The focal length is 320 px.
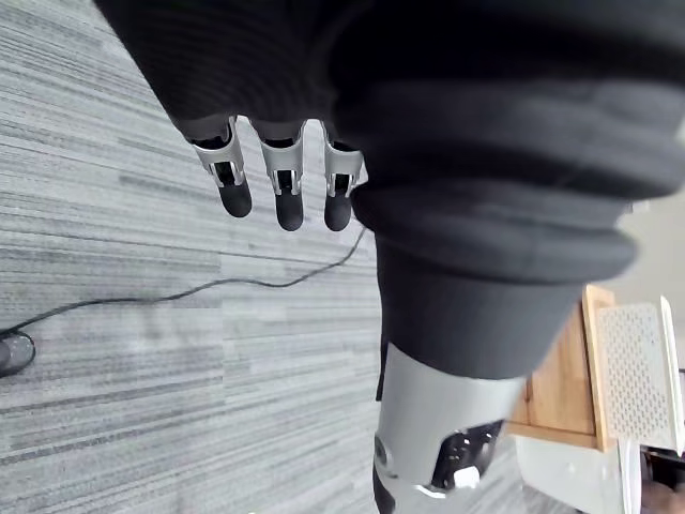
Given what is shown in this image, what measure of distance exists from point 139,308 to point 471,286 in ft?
2.072

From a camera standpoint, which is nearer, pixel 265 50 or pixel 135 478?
pixel 265 50

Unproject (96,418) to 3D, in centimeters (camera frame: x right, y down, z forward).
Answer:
(-39.2, 23.3, 50.3)

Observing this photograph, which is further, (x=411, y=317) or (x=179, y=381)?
(x=179, y=381)

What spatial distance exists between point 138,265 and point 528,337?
0.643 meters

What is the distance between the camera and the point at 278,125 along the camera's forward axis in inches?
4.27

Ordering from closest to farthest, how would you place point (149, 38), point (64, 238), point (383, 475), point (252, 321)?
point (149, 38)
point (383, 475)
point (64, 238)
point (252, 321)

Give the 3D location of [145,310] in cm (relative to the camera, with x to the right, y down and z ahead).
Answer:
(-35.4, 7.3, 56.1)

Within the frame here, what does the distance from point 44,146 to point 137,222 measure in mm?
166

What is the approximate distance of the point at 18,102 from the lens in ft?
1.608

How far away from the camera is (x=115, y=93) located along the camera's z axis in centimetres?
57.6

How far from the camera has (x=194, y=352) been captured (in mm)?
601

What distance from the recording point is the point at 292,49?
0.061 meters

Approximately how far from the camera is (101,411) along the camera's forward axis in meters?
0.508

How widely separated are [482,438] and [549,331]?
2.9 cm

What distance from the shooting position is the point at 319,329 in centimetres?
79.4

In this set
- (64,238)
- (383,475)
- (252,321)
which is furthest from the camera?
(252,321)

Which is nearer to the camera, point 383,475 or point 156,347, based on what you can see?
point 383,475

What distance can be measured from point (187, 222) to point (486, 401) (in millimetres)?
664

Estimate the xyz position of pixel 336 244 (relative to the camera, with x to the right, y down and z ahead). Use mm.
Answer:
(-35, -63, 872)

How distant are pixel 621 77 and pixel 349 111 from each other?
0.042m

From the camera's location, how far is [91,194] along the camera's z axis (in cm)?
53.5

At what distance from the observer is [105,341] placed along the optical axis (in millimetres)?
523
